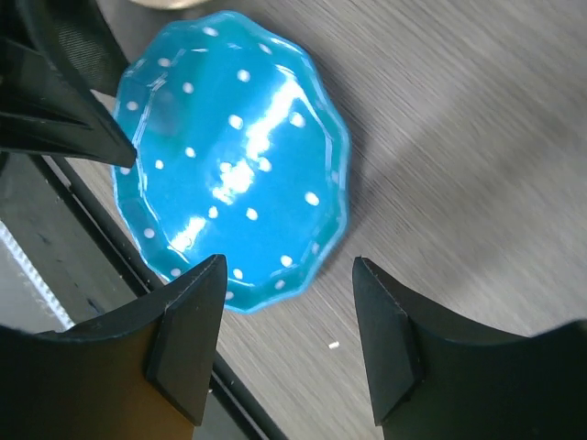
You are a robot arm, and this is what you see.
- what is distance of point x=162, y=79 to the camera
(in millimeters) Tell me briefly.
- In camera coordinates, point x=162, y=79 has a depth of 255 mm.
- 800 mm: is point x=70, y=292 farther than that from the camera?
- no
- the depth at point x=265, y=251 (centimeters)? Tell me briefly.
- The depth of point x=265, y=251 is 25.4 cm.
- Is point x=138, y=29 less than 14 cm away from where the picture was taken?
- no
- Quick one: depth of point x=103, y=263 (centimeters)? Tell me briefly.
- Measured from the camera, point x=103, y=263 is 34.7 cm away.
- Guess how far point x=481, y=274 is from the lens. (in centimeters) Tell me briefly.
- Point x=481, y=274 lies at roughly 20.1 cm from the camera.
